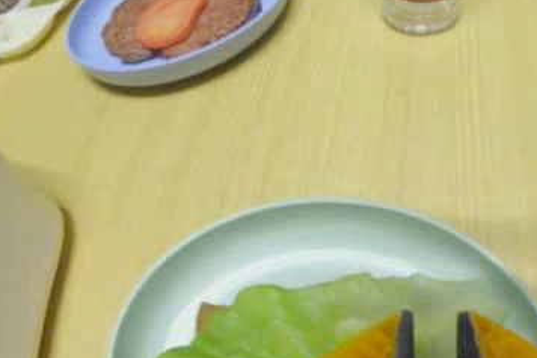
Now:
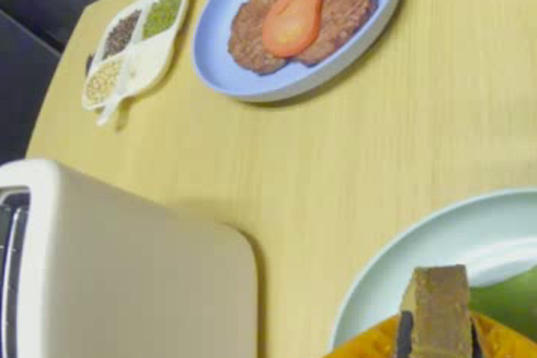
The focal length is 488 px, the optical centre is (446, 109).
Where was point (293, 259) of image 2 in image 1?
[103, 235]
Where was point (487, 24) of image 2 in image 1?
[350, 58]
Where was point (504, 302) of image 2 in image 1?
[307, 309]
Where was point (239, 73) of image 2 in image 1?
[104, 55]
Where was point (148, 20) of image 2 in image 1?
out of view
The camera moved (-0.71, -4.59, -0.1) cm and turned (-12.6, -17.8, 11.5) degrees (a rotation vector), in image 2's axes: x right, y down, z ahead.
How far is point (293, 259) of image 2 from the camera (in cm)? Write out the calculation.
Same point in image 1: (103, 235)
Lens distortion: too large to triangulate
Depth ≈ 29.4 cm
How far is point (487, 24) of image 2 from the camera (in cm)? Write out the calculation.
Same point in image 1: (350, 58)
Lens distortion: too large to triangulate
Depth ≈ 33.9 cm
